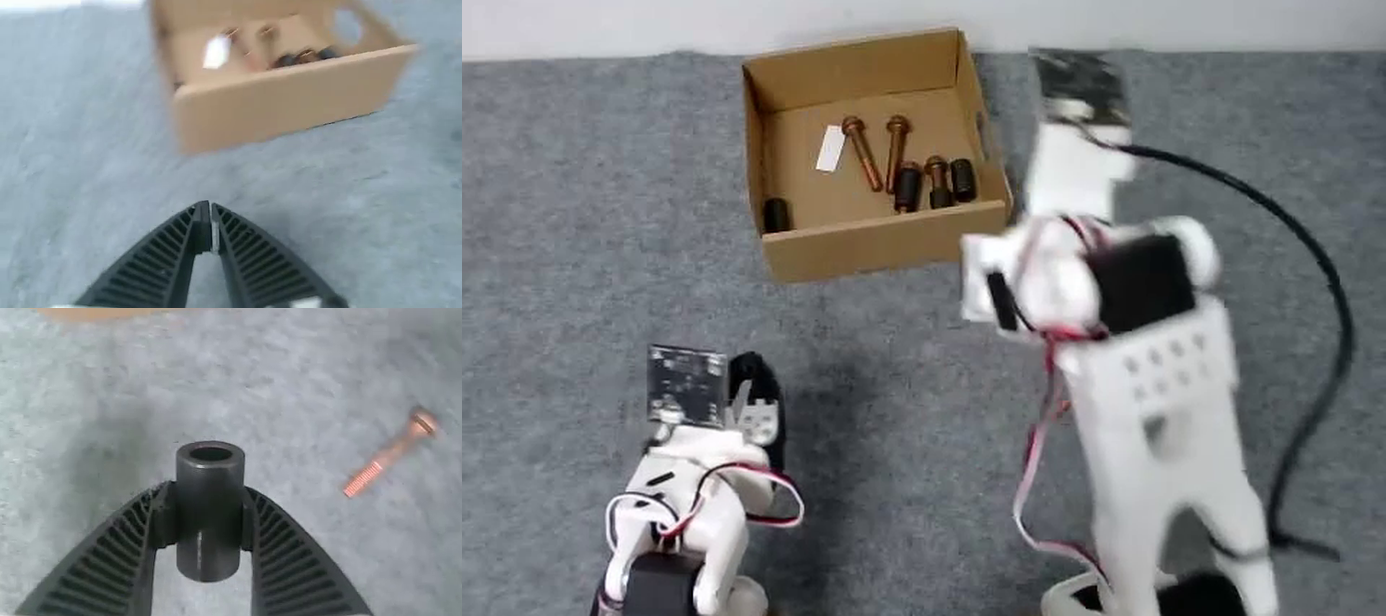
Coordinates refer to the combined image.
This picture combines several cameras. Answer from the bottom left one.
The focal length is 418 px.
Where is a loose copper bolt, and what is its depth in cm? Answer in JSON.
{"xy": [389, 456], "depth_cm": 27.6}
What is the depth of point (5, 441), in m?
0.327
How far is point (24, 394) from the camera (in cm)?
32.6
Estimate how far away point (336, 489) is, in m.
0.289
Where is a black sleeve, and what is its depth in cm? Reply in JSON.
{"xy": [209, 474], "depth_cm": 11.4}
